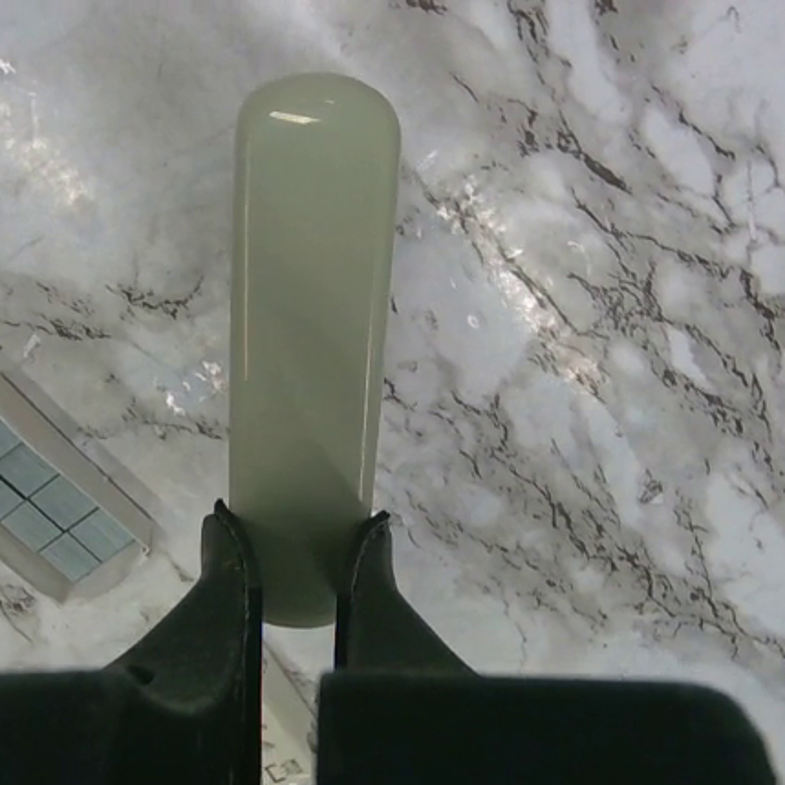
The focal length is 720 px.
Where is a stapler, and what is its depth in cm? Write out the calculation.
Pixel: (313, 311)
Opposite edges: (230, 346), (383, 354)
Size in pixels = sqrt((383 - 230)^2 + (354 - 346)^2) = 153 px
True size ≈ 2.7 cm
Depth = focal length * true size / size in pixels = 720 * 2.7 / 153 = 12.7 cm
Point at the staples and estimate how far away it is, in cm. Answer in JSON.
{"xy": [28, 487], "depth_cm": 17.8}
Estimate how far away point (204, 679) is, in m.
0.07
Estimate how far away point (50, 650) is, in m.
0.21
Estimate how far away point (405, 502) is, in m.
0.19
